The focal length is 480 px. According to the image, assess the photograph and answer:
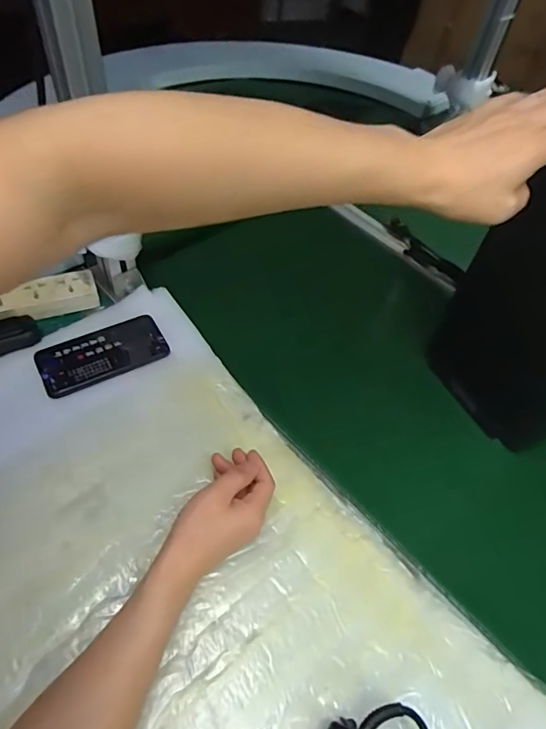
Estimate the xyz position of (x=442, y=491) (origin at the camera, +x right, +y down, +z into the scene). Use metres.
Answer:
(0.270, 0.202, 0.772)

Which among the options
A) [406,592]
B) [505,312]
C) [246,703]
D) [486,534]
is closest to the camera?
[246,703]

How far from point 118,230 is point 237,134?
0.09 m

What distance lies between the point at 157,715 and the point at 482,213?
482mm

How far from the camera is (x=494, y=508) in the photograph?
716mm

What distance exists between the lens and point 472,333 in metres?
0.60

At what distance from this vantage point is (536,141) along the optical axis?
34.9 centimetres

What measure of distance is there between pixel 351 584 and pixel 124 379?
0.35 m

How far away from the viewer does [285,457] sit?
0.57 m

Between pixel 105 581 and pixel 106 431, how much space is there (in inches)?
6.45

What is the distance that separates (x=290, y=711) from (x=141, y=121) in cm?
46.5

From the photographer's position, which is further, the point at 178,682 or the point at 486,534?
the point at 486,534

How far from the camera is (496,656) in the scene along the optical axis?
0.46 meters

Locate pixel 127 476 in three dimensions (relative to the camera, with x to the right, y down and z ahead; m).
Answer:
(-0.161, 0.124, 0.536)

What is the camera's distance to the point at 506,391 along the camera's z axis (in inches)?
22.75

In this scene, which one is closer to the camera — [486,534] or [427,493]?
[486,534]

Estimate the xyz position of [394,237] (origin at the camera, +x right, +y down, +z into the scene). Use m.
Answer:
(0.216, -0.225, 0.859)

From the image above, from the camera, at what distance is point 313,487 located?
545 millimetres

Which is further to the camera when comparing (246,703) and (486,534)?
(486,534)

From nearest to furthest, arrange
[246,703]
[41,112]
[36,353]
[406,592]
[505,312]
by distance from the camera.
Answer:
[41,112], [246,703], [406,592], [505,312], [36,353]

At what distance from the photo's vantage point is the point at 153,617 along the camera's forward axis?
1.318ft

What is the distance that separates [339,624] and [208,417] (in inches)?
10.41

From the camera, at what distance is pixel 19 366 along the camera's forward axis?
60.3cm
